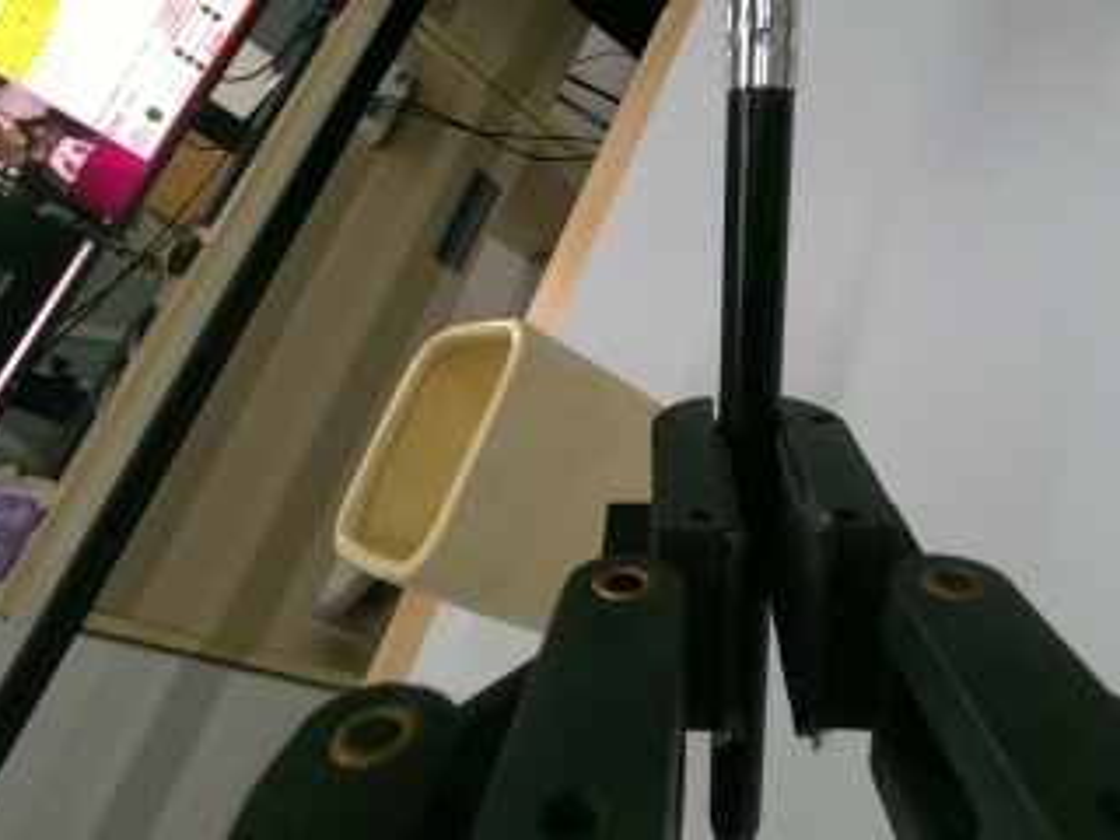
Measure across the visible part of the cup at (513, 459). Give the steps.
Physical size ≈ 7.7 cm
Opposite edges: (443, 599), (569, 349)
Size in pixels = √((569 - 443)² + (599 - 349)²) = 280 px
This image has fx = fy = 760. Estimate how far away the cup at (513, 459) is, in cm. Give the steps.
Distance = focal length · physical size / size in pixels = 760 · 7.7 / 280 = 20.9 cm
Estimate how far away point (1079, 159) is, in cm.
23.8
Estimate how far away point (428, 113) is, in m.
1.45
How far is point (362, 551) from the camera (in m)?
0.23
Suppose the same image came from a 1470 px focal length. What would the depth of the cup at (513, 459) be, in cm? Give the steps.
Distance = focal length · physical size / size in pixels = 1470 · 7.7 / 280 = 40.4 cm
